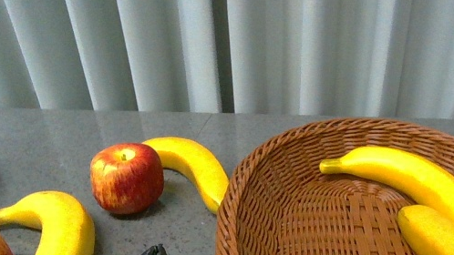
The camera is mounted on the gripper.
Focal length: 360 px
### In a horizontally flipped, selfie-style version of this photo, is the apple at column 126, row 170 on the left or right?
Right.

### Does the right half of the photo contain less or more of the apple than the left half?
Less.

